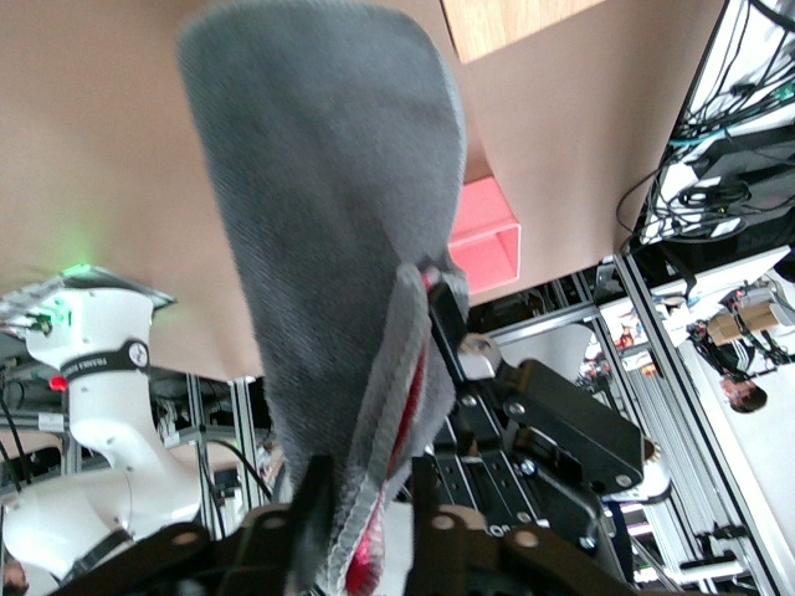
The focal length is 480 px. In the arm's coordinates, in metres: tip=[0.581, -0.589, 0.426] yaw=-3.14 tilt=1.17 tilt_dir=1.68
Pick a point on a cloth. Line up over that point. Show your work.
Cloth: at (336, 248)
Spot straight below the gripper: (356, 419)
Offset right in the picture ≈ 0.008 m, after correcting for the viewing angle (in raw pixels, the point is left of the landing spot)
Offset up in the picture ≈ 0.008 m
Picture right, in the arm's axes = (cos(yaw), sin(yaw)) = (cos(-3.14), sin(-3.14)) = (-1.000, -0.002)
Picture up, in the arm's axes = (-sin(yaw), cos(yaw)) = (0.002, -1.000)
Move = offset right × picture right + offset up × picture up = 0.008 × (-1.000, -0.002) + 0.008 × (0.002, -1.000) = (-0.008, -0.008) m
Goal = tip + move = (0.581, -0.589) + (-0.008, -0.008) = (0.573, -0.597) m
Length of the move = √((-0.008)² + (-0.008)²) = 0.011 m
Lined up before moving (within 0.02 m)? 0.011 < 0.02, so yes
